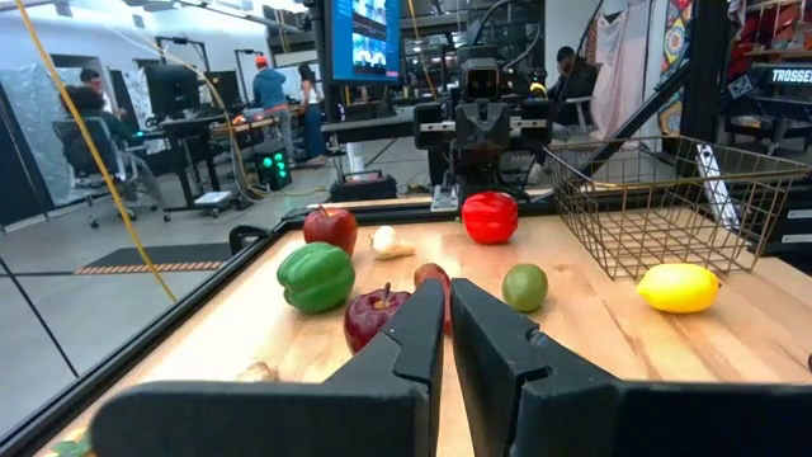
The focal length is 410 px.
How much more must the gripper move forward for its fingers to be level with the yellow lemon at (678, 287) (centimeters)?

About 26.6 centimeters, forward only.

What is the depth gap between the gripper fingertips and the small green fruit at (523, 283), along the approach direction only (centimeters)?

I'd say 29.9 centimeters.

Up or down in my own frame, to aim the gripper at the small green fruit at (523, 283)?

To aim directly at the small green fruit at (523, 283), the end effector must shift, in its own frame, down.

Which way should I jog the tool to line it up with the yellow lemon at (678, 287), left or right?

Right, judging by the image.

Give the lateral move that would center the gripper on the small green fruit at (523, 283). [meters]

For the small green fruit at (523, 283): 0.111 meters to the right.

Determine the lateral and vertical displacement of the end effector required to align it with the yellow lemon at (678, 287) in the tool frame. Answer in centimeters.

The in-plane displacement from the gripper axis to the yellow lemon at (678, 287) amounts to 25.6 centimeters to the right and 13.4 centimeters down.

